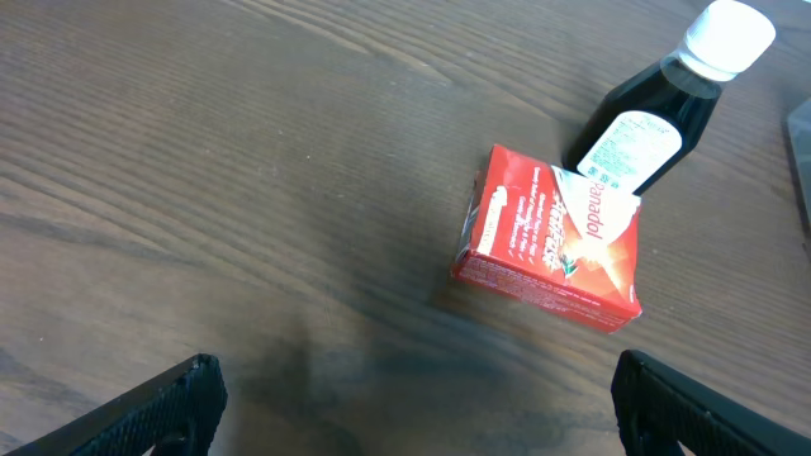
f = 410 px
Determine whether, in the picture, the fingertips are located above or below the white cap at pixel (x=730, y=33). below
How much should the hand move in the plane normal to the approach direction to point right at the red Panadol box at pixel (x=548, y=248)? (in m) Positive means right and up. [0.067, -0.022]
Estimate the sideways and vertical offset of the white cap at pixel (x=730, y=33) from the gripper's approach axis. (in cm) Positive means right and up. [13.8, 7.1]
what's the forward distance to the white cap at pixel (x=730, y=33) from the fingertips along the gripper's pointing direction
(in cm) 12.2
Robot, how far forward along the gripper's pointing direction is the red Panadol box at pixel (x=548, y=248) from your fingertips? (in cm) 10.0
